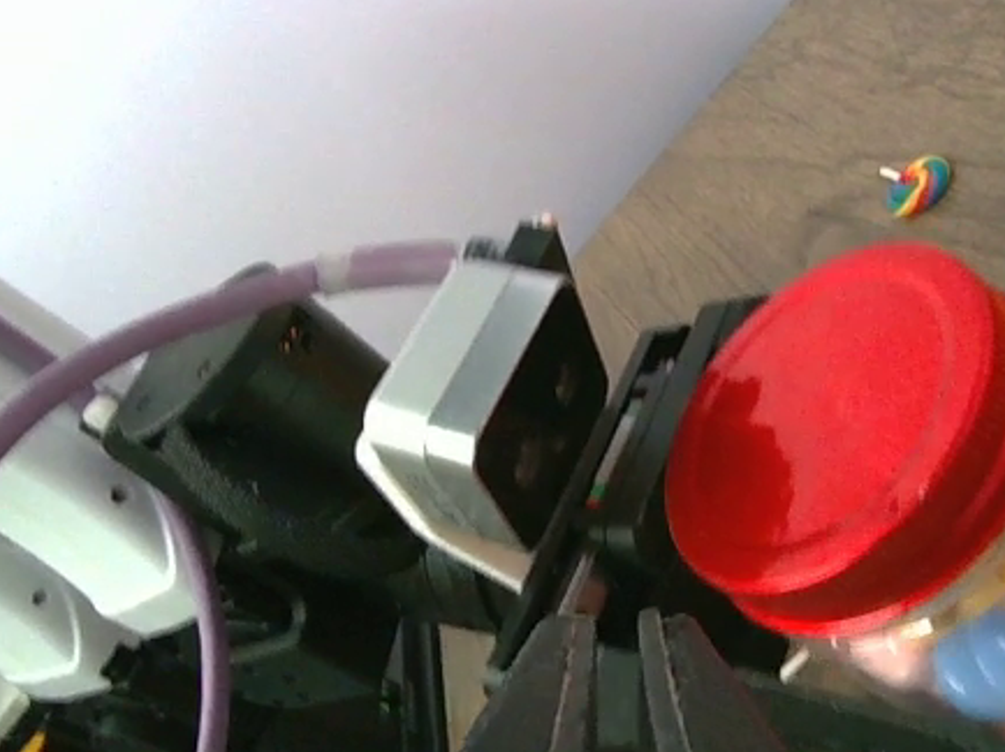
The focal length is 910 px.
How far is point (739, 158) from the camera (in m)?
0.508
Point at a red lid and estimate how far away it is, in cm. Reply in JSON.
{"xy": [860, 447], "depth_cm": 12.9}
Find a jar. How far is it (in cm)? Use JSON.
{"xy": [906, 487], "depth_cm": 11.7}
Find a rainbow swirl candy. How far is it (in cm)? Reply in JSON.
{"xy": [925, 179], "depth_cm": 35.3}
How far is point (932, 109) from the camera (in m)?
0.388
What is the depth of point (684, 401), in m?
0.201
